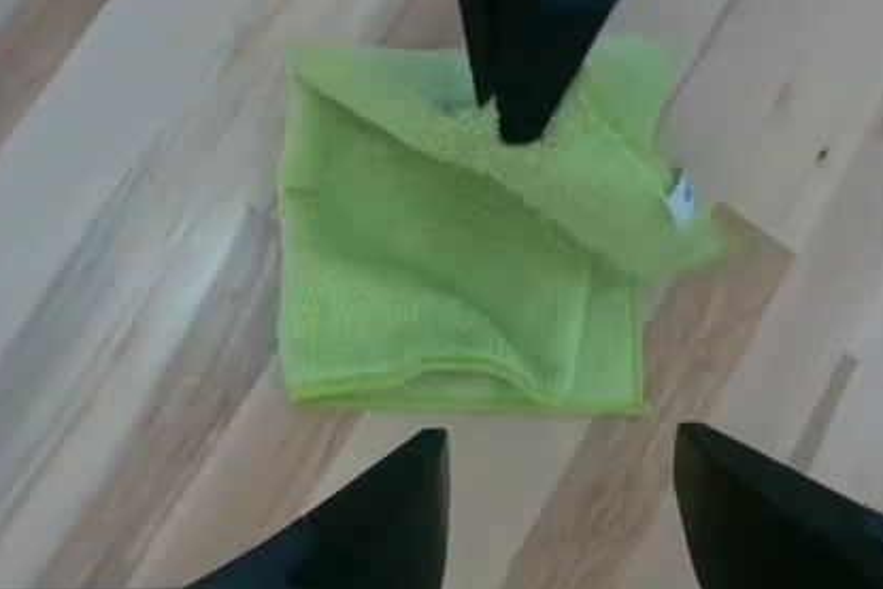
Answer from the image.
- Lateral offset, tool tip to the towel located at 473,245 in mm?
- Roughly 20 mm left.
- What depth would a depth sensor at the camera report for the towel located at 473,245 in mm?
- 294 mm from the camera.
